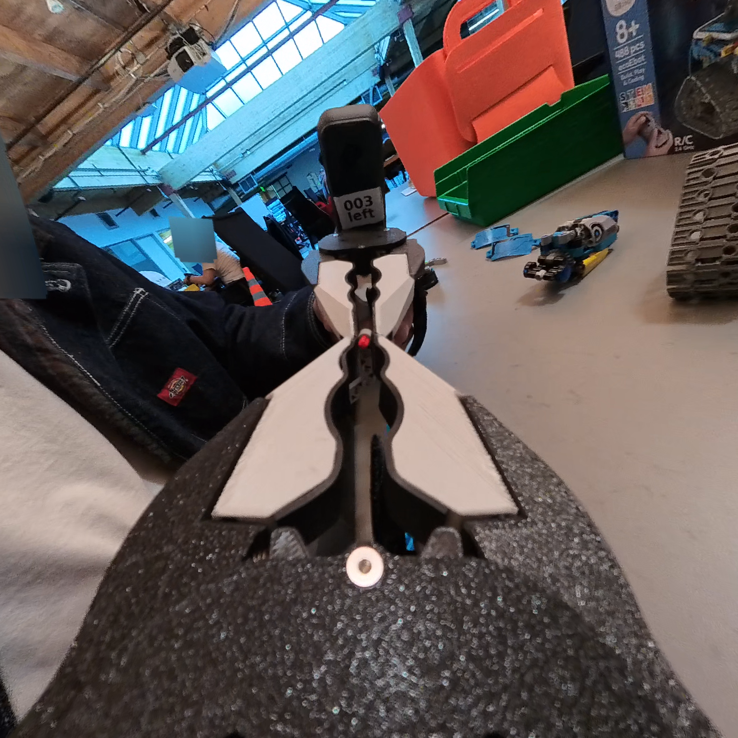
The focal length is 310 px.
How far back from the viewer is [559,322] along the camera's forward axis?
0.271 metres

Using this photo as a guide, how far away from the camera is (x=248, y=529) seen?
0.199 feet

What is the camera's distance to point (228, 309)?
422 millimetres

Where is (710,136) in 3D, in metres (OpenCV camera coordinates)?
(0.397, -0.270, 0.360)

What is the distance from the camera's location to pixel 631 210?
35.4 centimetres

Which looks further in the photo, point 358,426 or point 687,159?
point 687,159

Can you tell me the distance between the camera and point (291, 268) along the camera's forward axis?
1.388 meters

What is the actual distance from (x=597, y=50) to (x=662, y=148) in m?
0.899

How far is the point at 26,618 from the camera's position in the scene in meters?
0.186

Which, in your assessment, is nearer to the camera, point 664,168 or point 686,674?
point 686,674

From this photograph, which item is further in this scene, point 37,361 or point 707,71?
point 707,71

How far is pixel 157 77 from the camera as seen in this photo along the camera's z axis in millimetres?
3840

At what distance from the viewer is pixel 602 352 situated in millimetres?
225

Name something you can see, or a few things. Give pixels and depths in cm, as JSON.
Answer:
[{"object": "blue toy vehicle", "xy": [571, 247], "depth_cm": 28.9}, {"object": "green bin", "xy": [519, 175], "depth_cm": 50.0}, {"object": "red pin", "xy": [362, 341], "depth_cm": 13.8}]

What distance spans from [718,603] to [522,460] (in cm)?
11.9

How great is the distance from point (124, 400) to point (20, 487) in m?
0.084

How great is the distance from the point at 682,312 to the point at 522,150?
1.300 ft

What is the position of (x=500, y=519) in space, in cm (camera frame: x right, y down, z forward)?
(2.7, 3.1, 6.3)
